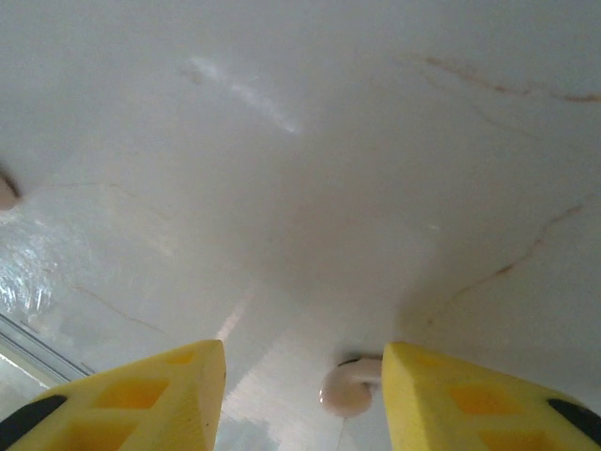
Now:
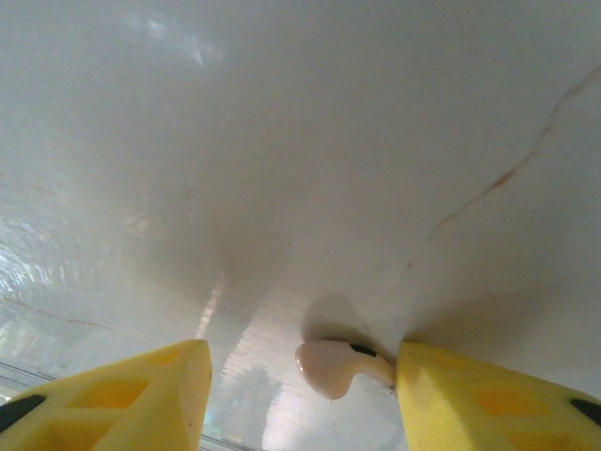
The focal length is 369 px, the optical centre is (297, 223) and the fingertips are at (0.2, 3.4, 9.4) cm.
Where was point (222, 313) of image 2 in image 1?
[250, 324]
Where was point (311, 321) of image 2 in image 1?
[335, 352]
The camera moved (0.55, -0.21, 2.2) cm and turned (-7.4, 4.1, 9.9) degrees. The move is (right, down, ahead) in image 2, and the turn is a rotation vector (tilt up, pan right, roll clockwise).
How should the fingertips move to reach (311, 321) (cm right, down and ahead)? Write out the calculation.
Same point in image 1: (335, 352)
Lens distortion: small
Corrected for the turn = (335, 352) rotated by (7.4, -4.1, -9.9) degrees = (324, 294)
Shift in y = 294 - 321 = -27 px
Pixels from centre = 294 - 223 = 71 px
Depth = (focal length * move down - pixels from centre * move ahead) / shift = (369 * (-0.21) - 71 * 2.2) / (-27) = (-77.49 - 156.2) / (-27) = -233.69 / (-27) = 8.7 cm
Right of the camera = (x - centre x) * depth / focal length = (311 - 297) * 8.7 / 369 = 0.3 cm
Down from the camera = (y - centre y) * depth / focal length = (321 - 223) * 8.7 / 369 = 2.3 cm
From the fingertips = (right, down, depth) - fingertips = (0.3, 2.3, 8.7) - (0.2, 3.4, 9.4) = (0.1, -1.1, -0.7) cm
Would the fingertips close on that exact spot? maybe
